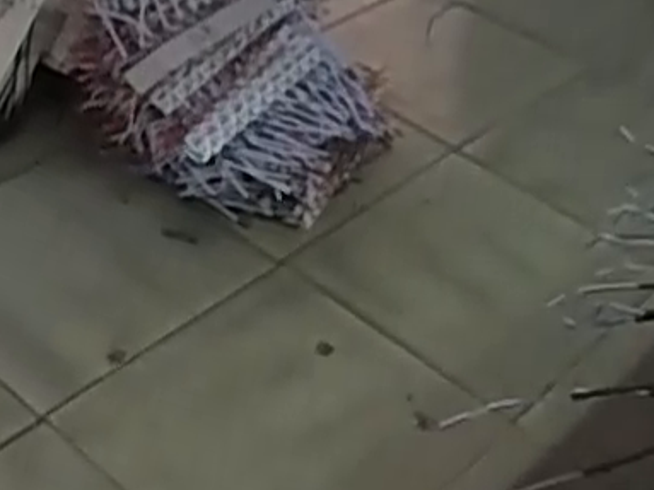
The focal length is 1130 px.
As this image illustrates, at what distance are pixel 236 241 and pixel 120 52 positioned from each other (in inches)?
13.53

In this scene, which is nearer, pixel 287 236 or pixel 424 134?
pixel 287 236

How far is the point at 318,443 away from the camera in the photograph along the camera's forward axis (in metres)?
1.365

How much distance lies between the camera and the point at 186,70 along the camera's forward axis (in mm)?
1650

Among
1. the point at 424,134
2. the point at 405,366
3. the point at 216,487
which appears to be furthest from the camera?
the point at 424,134

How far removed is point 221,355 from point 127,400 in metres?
0.148

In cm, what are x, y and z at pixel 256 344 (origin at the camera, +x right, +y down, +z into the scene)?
(-9.3, 13.2, 150.7)

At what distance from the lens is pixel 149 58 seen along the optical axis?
163.8cm

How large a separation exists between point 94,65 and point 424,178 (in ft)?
1.778

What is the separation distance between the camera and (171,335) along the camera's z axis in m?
1.496

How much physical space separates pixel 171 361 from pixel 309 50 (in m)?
0.490

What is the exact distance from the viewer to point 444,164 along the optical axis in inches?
67.32

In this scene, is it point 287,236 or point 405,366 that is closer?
point 405,366

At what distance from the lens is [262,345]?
59.31 inches

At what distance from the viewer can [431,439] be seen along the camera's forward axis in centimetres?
134.0

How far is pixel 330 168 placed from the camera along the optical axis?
1.646 m

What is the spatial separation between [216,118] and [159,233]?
0.183 metres

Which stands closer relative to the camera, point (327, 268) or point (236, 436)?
point (236, 436)

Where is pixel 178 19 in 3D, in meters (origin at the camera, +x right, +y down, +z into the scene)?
(-0.219, -0.332, 1.660)

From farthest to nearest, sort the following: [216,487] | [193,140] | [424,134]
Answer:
[424,134]
[193,140]
[216,487]

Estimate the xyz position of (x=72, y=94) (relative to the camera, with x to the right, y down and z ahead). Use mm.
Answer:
(-399, -236, 1778)

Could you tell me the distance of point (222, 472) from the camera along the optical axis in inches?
52.60

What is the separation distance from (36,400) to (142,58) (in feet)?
1.759
